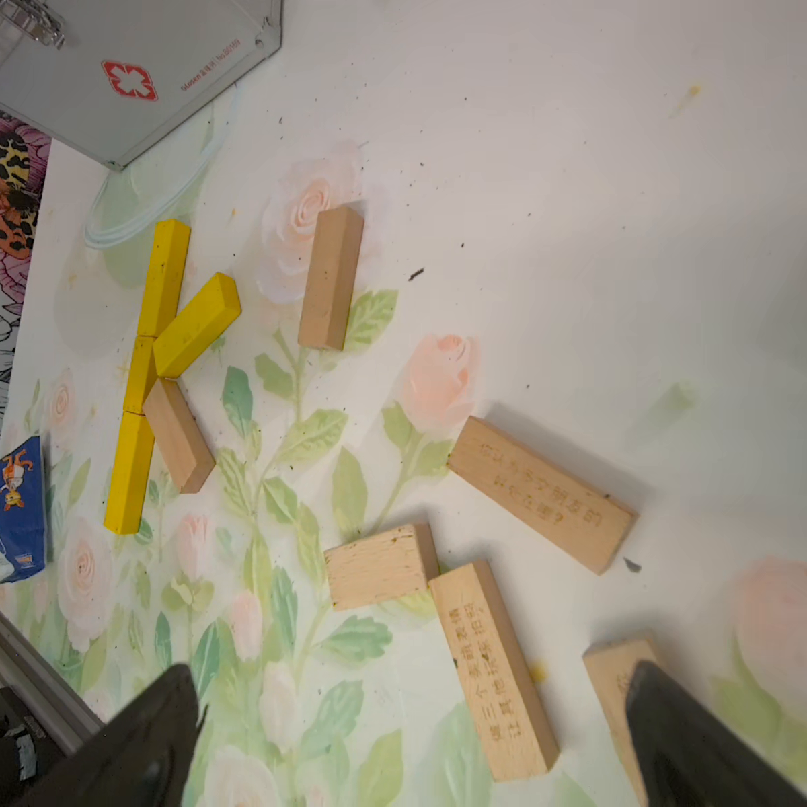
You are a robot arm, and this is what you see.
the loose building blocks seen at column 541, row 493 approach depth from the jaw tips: 0.089 m.
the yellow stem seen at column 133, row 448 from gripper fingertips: 0.351 m.
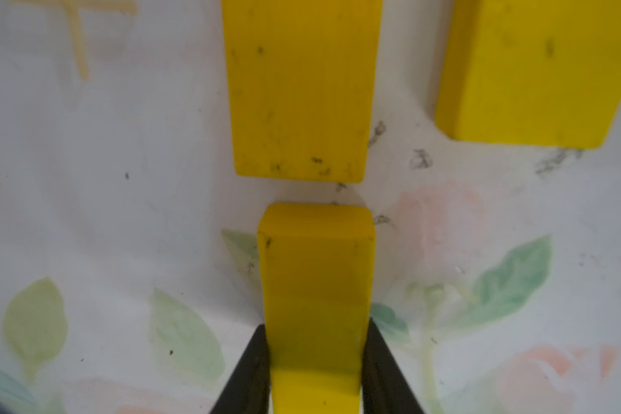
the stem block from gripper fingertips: 0.084 m.
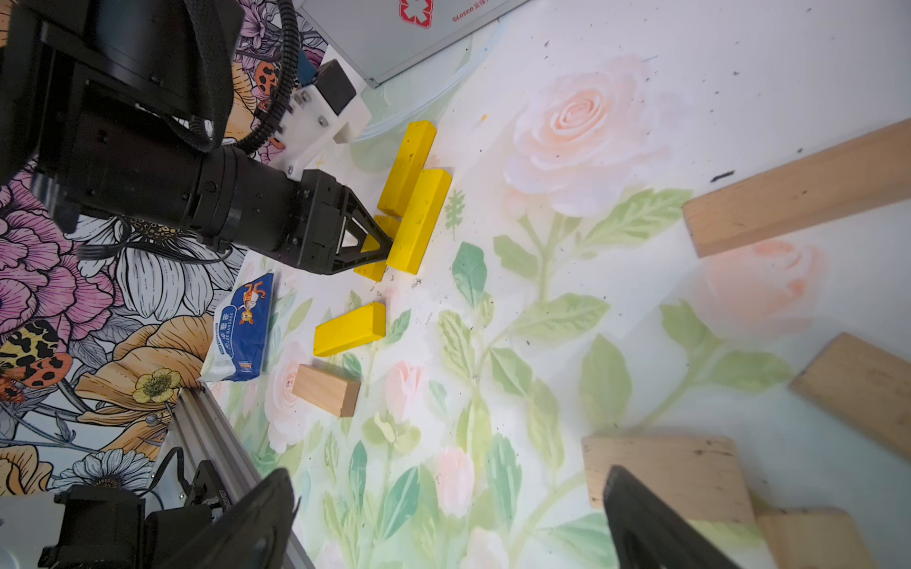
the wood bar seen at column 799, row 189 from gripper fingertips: 0.185 m.
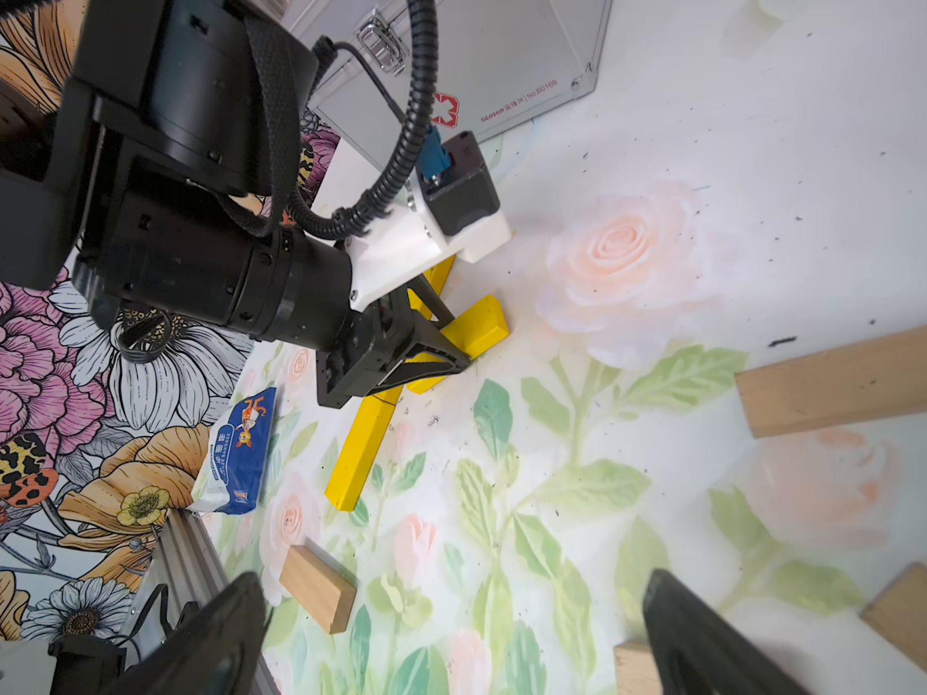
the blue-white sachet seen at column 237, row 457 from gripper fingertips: 0.441 m.
